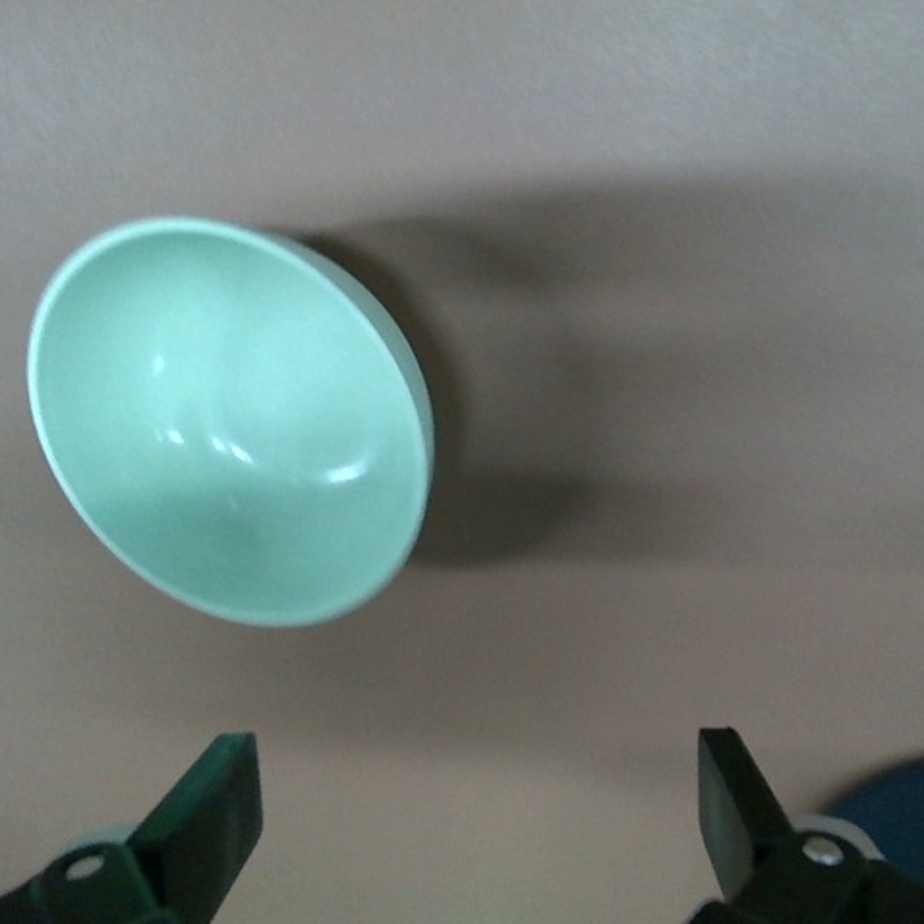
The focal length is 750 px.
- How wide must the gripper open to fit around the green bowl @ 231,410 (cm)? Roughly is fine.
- About 14 cm.
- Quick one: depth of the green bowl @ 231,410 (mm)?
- About 292 mm.
